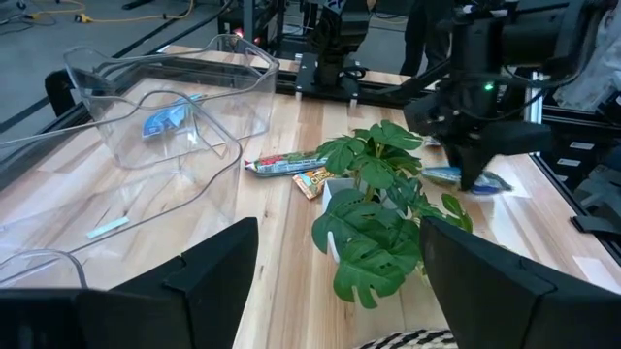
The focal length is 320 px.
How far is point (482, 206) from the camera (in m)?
0.426
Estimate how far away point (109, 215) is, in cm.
34.3
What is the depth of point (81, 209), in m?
0.345
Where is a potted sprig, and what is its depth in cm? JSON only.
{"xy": [370, 227], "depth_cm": 24.2}
